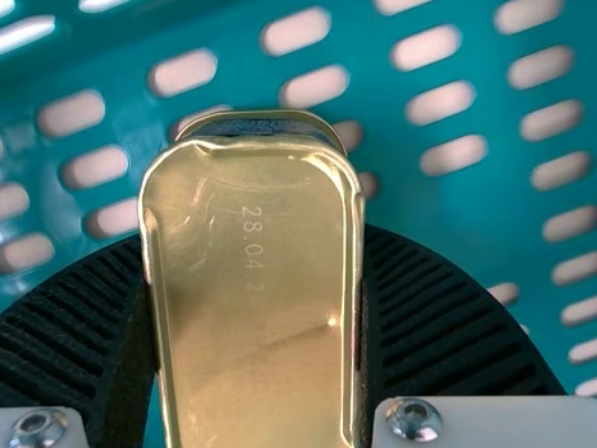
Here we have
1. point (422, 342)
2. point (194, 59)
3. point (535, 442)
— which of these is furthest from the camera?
point (194, 59)

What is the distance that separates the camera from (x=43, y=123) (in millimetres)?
148

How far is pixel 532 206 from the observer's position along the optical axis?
16.1 centimetres

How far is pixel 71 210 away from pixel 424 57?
118 mm

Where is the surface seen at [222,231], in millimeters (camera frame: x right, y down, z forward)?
(-16, 2, 106)

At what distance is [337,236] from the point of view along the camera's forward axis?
107 millimetres

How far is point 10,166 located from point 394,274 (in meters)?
0.121

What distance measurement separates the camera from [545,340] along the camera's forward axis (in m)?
0.176

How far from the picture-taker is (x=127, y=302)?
103mm

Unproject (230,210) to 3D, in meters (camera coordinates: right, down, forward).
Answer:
(-0.014, -0.003, 0.105)

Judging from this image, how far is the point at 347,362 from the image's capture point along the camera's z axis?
114 mm

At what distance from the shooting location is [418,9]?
14.2 cm

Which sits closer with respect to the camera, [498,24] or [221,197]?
[221,197]

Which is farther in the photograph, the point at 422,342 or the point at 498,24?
the point at 498,24

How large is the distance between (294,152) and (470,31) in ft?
0.257

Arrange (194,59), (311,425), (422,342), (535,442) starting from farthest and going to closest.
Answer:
(194,59) > (311,425) > (422,342) > (535,442)

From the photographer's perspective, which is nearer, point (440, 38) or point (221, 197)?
point (221, 197)

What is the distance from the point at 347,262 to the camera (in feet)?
0.356

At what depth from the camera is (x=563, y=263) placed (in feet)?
0.551

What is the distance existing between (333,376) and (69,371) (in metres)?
0.057

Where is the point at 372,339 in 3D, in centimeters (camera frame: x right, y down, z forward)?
(1.4, 2.2, 9.2)

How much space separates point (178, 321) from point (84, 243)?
6.6cm

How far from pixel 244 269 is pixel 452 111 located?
0.084m
